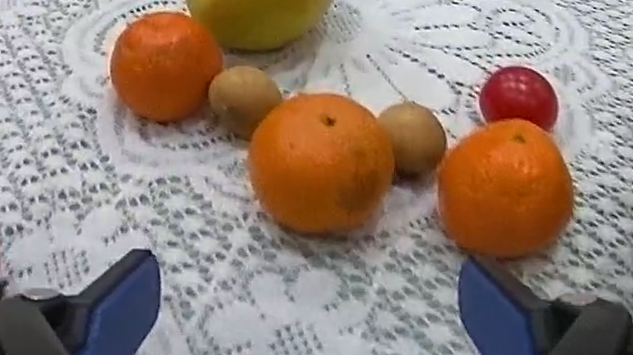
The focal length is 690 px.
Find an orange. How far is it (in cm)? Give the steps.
Location: (507, 197)
Endpoints: (438, 211), (568, 170)
Span in pixels = √((568 - 438)² + (211 - 170)²) = 136 px
Actual span ≈ 4.3 cm
Distance from the camera = focal length × actual span / span in pixels = 690 × 4.3 / 136 = 21.8 cm
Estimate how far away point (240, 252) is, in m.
0.217
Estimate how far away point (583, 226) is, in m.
0.230
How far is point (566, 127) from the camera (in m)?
0.276
